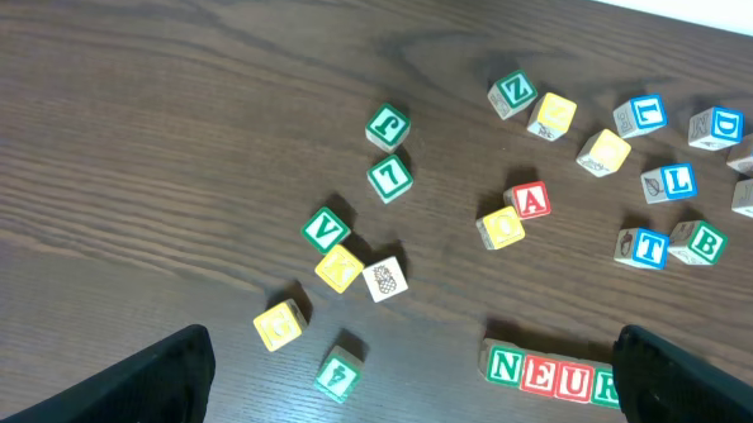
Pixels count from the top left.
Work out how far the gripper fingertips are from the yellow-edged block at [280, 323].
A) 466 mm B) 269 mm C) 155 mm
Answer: B
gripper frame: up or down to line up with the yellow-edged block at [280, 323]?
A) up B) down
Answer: B
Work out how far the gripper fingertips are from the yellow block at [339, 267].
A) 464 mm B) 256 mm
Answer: B
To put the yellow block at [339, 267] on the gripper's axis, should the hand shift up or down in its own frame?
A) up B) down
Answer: B
